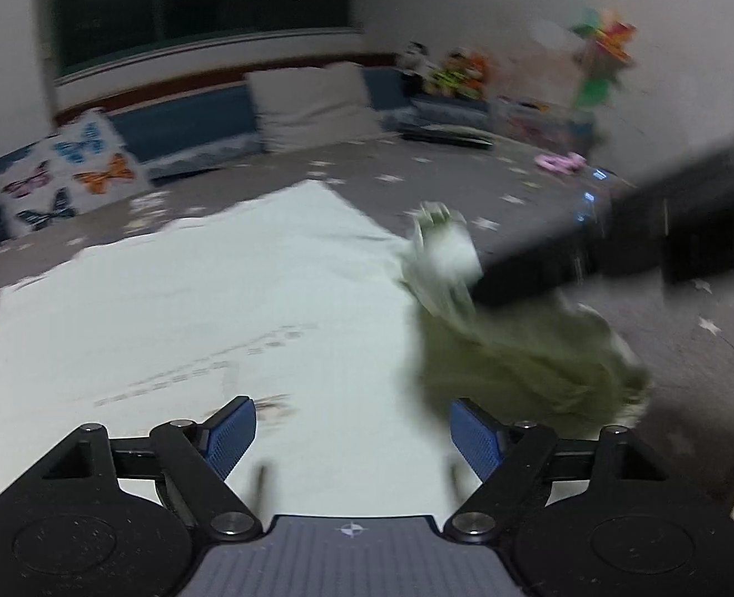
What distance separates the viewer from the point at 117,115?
1.45 metres

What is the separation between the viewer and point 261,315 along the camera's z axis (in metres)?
0.28

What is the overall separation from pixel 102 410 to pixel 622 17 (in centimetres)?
190.8

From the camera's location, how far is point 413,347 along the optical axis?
0.24 m

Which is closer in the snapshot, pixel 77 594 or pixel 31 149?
pixel 77 594

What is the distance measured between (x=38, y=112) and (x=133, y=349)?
1931 millimetres

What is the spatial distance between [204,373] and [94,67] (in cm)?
254.6

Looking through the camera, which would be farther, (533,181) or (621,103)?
(621,103)

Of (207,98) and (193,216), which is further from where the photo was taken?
(207,98)

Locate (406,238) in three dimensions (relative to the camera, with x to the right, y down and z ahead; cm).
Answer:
(3.6, -5.4, 37.2)

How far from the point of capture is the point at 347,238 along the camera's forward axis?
0.37 m

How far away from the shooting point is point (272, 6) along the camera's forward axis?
89.47 inches

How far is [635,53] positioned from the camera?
116.4cm

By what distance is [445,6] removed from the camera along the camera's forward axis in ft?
6.17

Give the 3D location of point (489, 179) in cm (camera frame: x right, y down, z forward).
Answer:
(16.0, -15.4, 51.0)

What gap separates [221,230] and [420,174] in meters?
0.27

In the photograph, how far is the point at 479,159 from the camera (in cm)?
59.1
